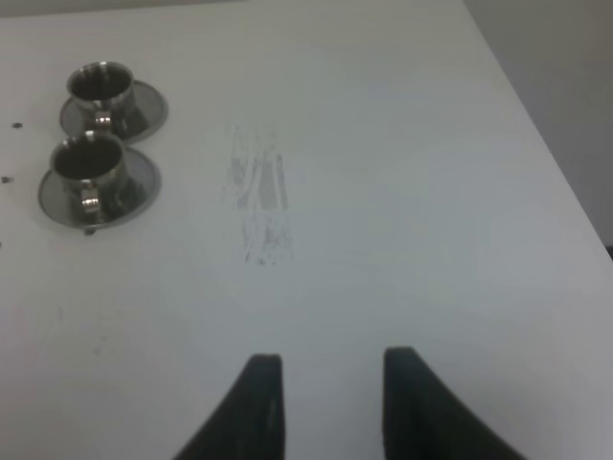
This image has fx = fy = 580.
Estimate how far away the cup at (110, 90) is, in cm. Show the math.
Actual span ≈ 5.5 cm
Opposite edges: (79, 108), (133, 78)
Span in pixels = √((133 − 79)² + (108 − 78)²) = 62 px
Distance from the camera = focal length × actual span ÷ span in pixels = 580 × 5.5 ÷ 62 = 51.5 cm
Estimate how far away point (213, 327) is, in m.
0.41
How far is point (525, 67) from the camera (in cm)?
63.0
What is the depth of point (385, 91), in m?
0.58
